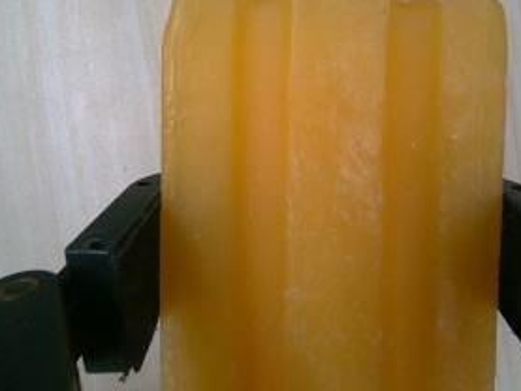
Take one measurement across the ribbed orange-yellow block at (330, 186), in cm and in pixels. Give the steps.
Actual size: about 6.6 cm
Edges: (163, 185), (501, 189)
Apparent size = sqrt((501 - 163)^2 + (189 - 185)^2) = 338 px
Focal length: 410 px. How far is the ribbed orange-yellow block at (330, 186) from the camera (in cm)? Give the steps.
Distance from the camera = focal length * actual size / apparent size = 410 * 6.6 / 338 = 8.0 cm
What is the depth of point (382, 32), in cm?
7.7
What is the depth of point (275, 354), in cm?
7.8
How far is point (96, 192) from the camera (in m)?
0.183
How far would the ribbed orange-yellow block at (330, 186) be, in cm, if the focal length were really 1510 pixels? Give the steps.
Distance from the camera = focal length * actual size / apparent size = 1510 * 6.6 / 338 = 29.5 cm
